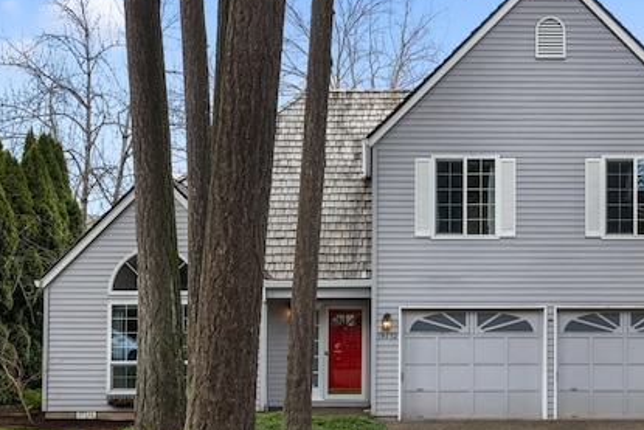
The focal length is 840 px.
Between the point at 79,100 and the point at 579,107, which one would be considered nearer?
the point at 579,107

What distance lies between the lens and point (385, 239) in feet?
53.9

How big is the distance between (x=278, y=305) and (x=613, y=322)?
22.7 feet

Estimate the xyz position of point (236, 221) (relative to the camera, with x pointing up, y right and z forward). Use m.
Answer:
(-0.07, -0.96, 9.54)

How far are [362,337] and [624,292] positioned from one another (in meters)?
5.52

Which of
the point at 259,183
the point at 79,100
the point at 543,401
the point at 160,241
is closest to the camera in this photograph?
the point at 259,183

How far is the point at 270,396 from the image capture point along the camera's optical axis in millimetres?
17617

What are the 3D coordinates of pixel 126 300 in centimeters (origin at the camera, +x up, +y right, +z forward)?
(-175, -398, 1740)

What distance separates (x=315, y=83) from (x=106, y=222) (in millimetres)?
7727

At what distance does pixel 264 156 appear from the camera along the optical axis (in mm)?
9713

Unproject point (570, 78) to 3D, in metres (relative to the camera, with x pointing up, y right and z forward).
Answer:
(2.70, 4.90, 16.38)

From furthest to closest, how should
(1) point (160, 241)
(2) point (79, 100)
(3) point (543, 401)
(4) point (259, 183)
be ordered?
1. (2) point (79, 100)
2. (3) point (543, 401)
3. (1) point (160, 241)
4. (4) point (259, 183)

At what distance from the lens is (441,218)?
16.4m

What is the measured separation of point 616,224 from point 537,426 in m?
4.30

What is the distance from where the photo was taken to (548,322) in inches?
633

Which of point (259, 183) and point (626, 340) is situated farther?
point (626, 340)

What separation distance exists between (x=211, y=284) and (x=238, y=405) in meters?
1.41

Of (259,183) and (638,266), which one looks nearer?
(259,183)

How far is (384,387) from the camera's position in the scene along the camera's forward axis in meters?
16.1

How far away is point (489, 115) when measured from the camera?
1643 centimetres

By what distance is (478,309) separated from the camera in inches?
639

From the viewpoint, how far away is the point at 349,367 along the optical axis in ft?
58.5

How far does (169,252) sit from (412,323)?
5.94 meters
